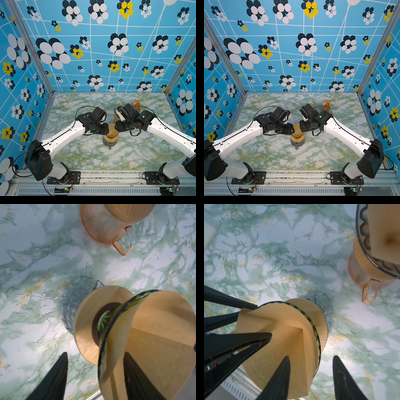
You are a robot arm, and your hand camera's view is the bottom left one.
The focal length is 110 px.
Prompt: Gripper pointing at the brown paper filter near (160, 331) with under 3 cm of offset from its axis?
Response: no

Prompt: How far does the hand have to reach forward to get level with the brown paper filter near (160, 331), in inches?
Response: about 1.1 in

